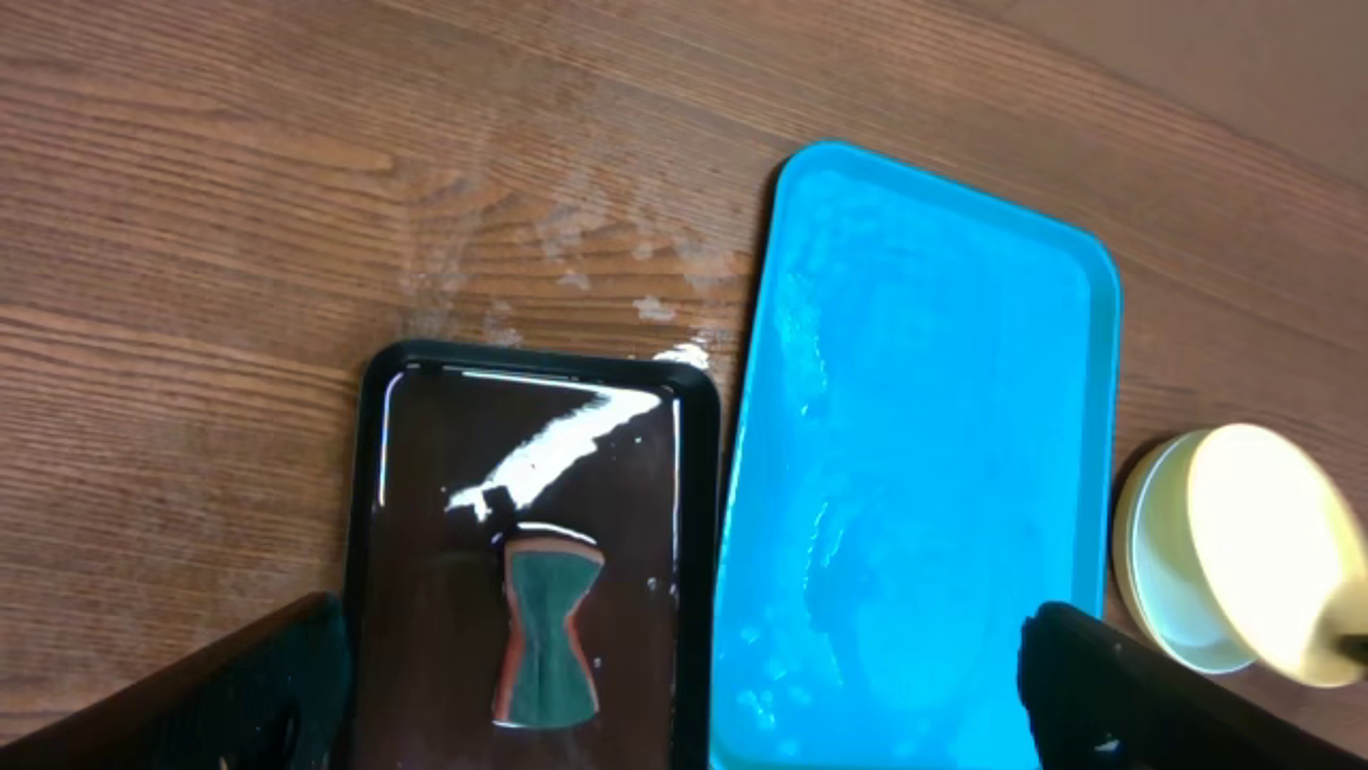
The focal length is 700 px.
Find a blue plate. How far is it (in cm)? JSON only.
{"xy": [920, 499], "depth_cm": 47.5}
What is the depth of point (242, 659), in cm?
7.3
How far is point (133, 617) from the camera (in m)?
0.323
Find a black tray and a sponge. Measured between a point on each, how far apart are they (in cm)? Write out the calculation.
Black tray: pixel (458, 398), depth: about 37.9 cm
Sponge: pixel (543, 696), depth: about 35.1 cm
Difference in the image plane: about 15.9 cm
Depth difference = 37.9 - 35.1 = 2.8 cm
Distance = sqrt(difference in the image plane^2 + depth difference^2) = sqrt(15.9^2 + 2.8^2) = 16.1 cm
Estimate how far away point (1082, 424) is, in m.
0.532
